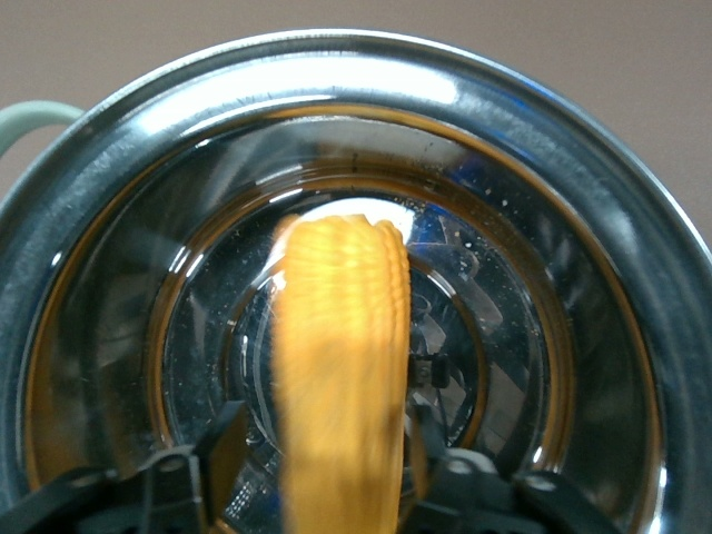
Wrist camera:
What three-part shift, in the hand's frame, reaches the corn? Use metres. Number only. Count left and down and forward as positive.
-0.005, -0.048, 0.001
